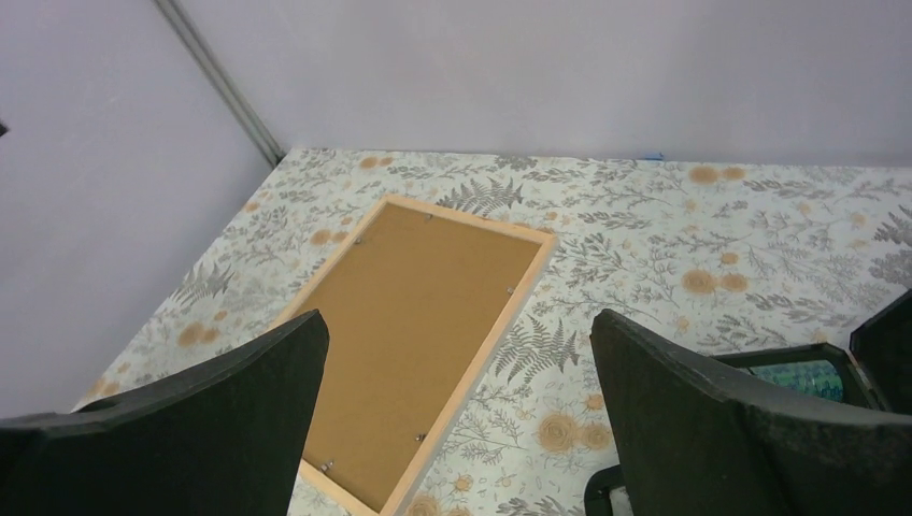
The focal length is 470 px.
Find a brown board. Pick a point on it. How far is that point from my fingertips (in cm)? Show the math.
Where the fingertips would meet: pixel (457, 320), depth ≈ 14.9 cm
Brown board: pixel (410, 296), depth ≈ 69.3 cm
Forward = object depth - fingertip depth = 69.3 - 14.9 = 54.4 cm
Right of the fingertips ≈ -7.4 cm
Down from the fingertips ≈ 3.0 cm
Total distance = √(forward² + right² + down²) = √(54.4² + (-7.4)² + 3.0²) = 55.0 cm
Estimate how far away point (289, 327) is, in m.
0.12
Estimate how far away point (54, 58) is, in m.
0.69
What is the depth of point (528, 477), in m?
0.50
